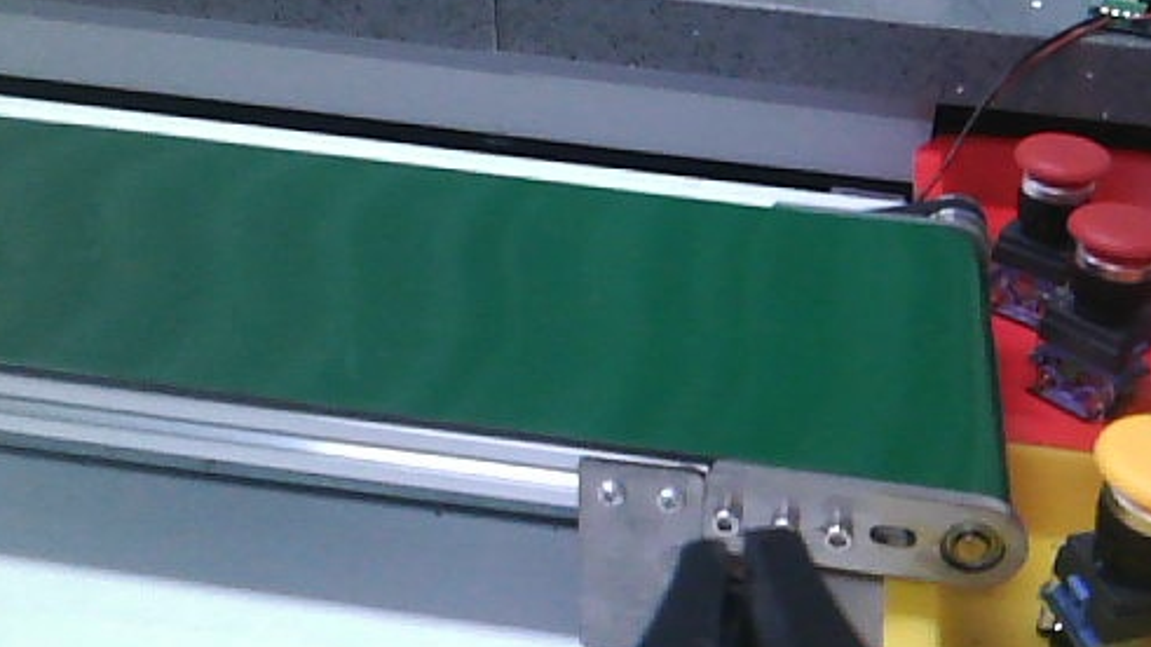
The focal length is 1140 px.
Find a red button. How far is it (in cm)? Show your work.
Position in the image: (1058, 160)
Edge pixels: (1015, 152), (1107, 168)
Apparent span = sqrt((1107 - 1015)**2 + (168 - 152)**2) = 93 px
Physical span ~ 3.5 cm
Distance from the camera = focal length * physical span / apparent span = 1140 * 3.5 / 93 = 42.9 cm
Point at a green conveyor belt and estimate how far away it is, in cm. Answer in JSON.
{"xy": [273, 277], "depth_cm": 36.1}
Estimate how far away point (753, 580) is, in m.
0.10
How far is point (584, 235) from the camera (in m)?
0.40
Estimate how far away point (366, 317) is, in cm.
34.5
